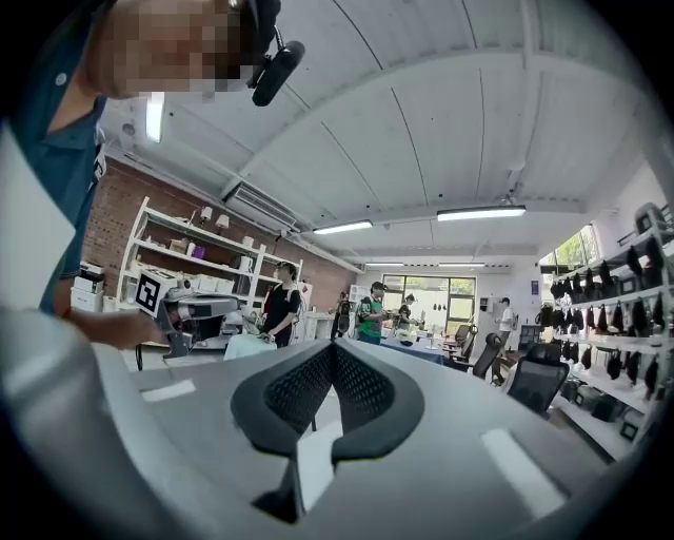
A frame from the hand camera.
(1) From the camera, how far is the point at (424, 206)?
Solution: About 230 cm from the camera.
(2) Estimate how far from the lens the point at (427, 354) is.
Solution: Maybe 167 cm.
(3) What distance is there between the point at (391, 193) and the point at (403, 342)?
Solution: I get 222 cm.
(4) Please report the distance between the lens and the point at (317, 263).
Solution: About 509 cm from the camera.
